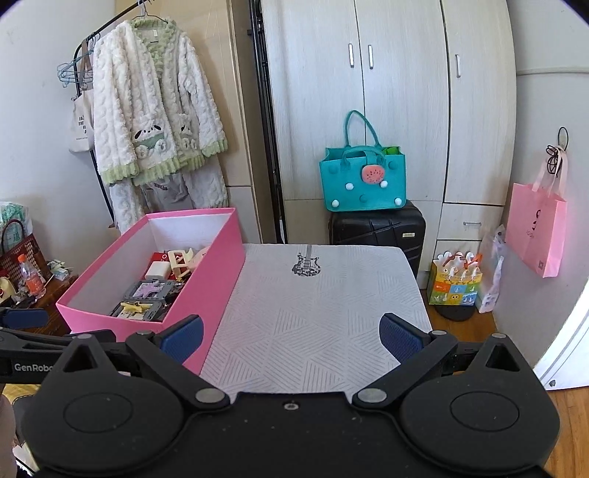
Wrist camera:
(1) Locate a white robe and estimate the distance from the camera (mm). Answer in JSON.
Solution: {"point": [151, 118], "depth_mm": 771}
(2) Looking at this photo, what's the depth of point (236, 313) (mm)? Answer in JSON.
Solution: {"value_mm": 416}
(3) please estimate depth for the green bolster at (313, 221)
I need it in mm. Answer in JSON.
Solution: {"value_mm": null}
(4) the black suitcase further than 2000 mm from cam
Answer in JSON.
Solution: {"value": false}
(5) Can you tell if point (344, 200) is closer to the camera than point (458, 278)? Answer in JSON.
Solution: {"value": true}
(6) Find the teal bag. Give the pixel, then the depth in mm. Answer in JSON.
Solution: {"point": [363, 177], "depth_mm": 873}
